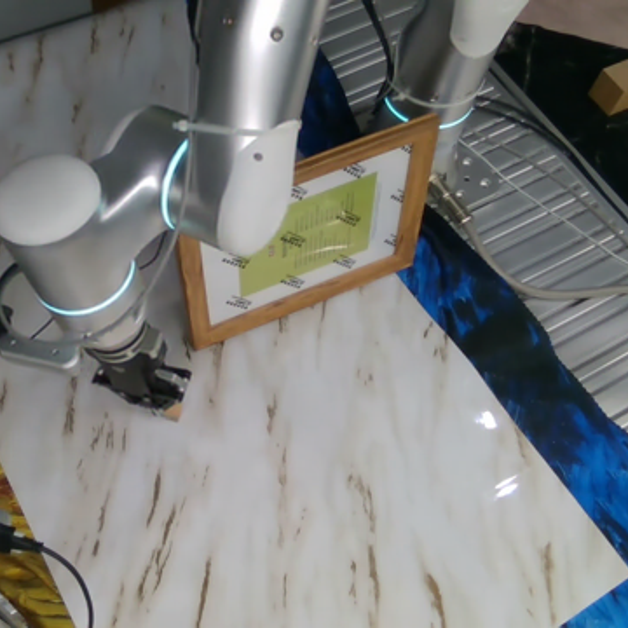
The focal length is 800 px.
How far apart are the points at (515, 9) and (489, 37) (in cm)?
4.0
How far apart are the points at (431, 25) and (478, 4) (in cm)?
8.0
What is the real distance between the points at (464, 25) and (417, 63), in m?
0.097
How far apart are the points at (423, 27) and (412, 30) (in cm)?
2.5
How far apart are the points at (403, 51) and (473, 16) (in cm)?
13.1
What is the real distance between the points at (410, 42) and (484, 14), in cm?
11.6
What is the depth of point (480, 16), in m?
0.897
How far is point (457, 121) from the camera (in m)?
1.079
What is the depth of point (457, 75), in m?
0.994
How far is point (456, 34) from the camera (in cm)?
93.1
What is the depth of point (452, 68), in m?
0.983
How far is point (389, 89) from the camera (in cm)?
107.7
